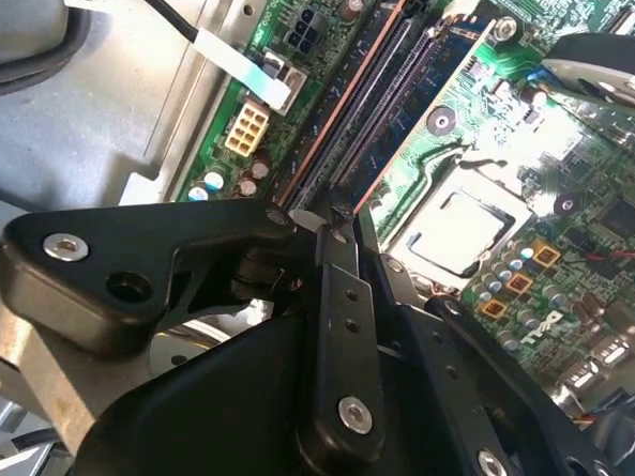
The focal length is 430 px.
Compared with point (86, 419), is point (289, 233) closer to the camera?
Nope.
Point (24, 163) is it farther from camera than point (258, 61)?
Yep.
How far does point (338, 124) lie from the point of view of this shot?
15.8 centimetres.
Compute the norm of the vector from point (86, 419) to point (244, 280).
5.1 centimetres.
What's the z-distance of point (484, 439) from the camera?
6.8 centimetres.
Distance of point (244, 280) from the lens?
10.7 centimetres.
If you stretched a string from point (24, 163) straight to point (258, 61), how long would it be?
12.1 centimetres.
